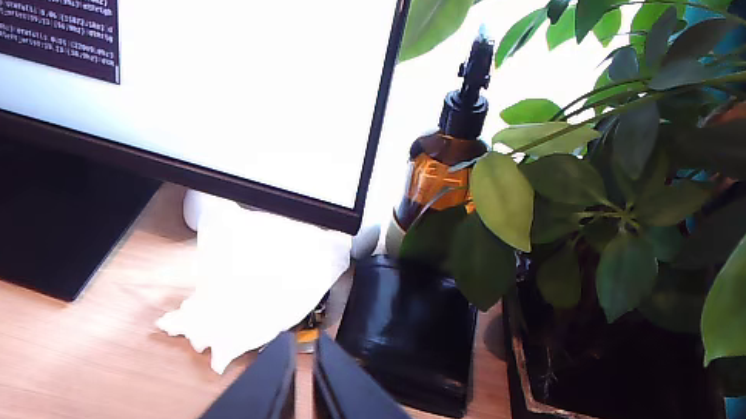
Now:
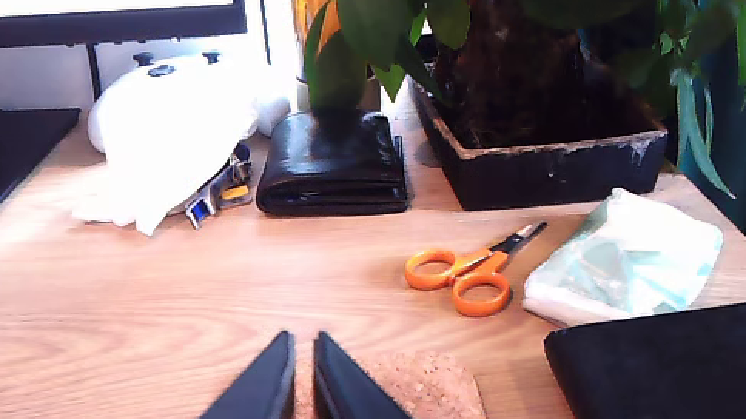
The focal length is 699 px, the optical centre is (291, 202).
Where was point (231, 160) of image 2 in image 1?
[313, 311]
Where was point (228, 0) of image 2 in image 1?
[350, 204]
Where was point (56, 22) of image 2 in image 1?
[182, 167]
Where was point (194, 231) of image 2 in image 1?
hidden
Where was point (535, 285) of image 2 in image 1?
out of view
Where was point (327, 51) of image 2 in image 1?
[431, 220]
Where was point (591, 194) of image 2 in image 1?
out of view
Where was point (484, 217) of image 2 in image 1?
out of view
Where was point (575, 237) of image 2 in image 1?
out of view
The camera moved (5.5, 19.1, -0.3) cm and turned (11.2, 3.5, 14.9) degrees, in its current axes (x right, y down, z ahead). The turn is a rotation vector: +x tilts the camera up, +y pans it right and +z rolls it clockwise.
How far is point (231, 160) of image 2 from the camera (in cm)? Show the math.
In image 1: (313, 311)
Lens distortion: small
With the camera's turn undone = (313, 311) rotated by (-11.2, -3.5, -14.9) degrees = (318, 451)
Disparity in y = 451 - 160 = 291 px
Pixels from centre = 451 - 202 = 249 px
Depth = (focal length * move down - pixels from centre * move ahead) / disparity = (699 * 19.1 - 249 * (-0.3)) / 291 = (13350.9 - (-74.7)) / 291 = 13425.6 / 291 = 46.1 cm
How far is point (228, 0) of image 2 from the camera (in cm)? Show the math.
In image 1: (350, 204)
Lens distortion: small
With the camera's turn undone = (350, 204) rotated by (-11.2, -3.5, -14.9) degrees = (325, 331)
Disparity in y = 331 - 0 = 331 px
Pixels from centre = 331 - 202 = 129 px
Depth = (focal length * move down - pixels from centre * move ahead) / disparity = (699 * 19.1 - 129 * (-0.3)) / 331 = (13350.9 - (-38.7)) / 331 = 13389.6 / 331 = 40.5 cm
